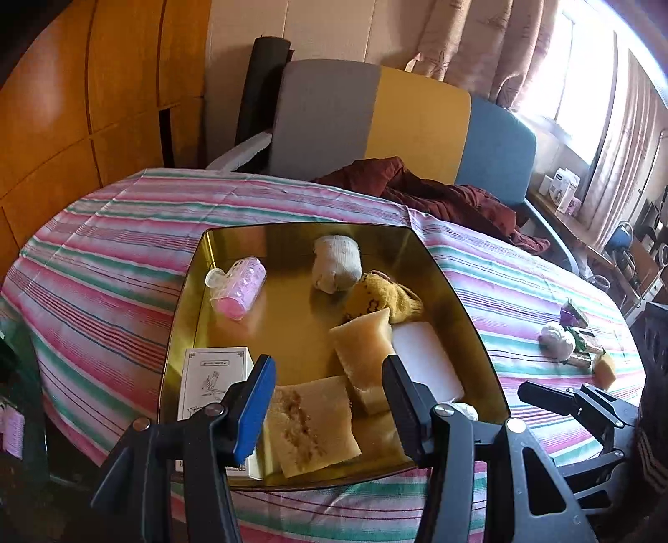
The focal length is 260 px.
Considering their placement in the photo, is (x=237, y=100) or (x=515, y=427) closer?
(x=515, y=427)

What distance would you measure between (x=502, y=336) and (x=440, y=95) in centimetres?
93.8

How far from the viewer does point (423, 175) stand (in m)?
0.893

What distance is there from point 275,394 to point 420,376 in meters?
0.129

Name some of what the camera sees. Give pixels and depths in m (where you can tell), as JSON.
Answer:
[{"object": "white foam block", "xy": [426, 359], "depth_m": 0.229}, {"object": "multicolour chair", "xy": [418, 125], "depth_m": 0.786}, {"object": "gold tin tray", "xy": [188, 293], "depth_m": 0.230}, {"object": "white sock roll", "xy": [336, 261], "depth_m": 0.285}, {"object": "white box", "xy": [209, 376], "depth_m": 0.163}, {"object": "small yellow sponge", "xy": [606, 368]}]

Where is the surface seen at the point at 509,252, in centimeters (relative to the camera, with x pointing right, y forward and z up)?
(40.5, 46.7, 8.9)

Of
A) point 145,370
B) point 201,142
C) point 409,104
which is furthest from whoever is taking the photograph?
point 201,142

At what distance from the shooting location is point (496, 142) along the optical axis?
0.756m

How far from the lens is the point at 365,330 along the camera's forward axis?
0.674 feet

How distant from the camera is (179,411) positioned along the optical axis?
0.464ft

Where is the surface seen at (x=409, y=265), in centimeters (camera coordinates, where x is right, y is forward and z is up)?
(11.1, 34.0, 3.7)

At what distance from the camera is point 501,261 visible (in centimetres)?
43.2

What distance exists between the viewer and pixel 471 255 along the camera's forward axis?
422 millimetres

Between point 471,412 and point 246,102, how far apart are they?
1.239m

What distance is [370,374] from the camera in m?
0.177

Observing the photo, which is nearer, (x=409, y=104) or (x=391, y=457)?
(x=391, y=457)

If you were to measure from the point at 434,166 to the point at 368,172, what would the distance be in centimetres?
46.4

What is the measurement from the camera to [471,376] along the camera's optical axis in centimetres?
21.9
